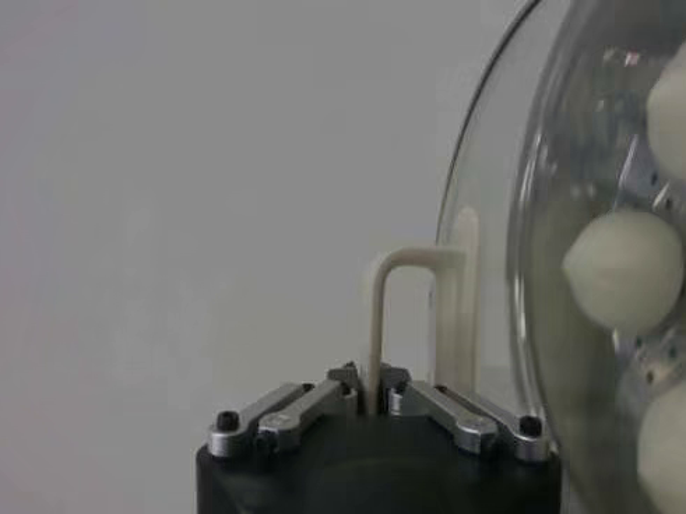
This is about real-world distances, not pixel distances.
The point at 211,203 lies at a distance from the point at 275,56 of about 178 millimetres.
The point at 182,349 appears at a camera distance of 519 millimetres.
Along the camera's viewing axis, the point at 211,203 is 520 millimetres out.
